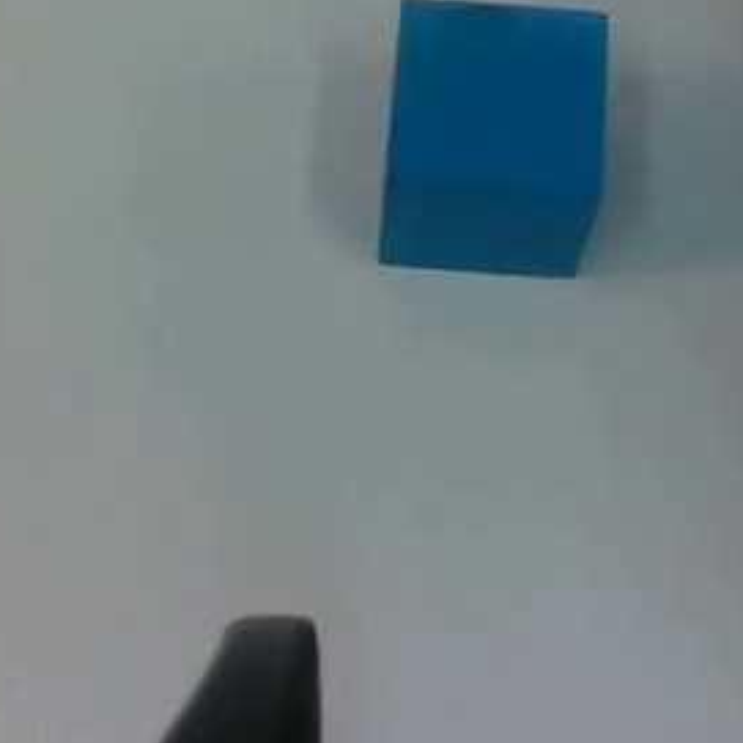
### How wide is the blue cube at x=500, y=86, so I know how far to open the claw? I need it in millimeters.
49 mm

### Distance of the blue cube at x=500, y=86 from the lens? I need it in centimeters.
38.6 cm

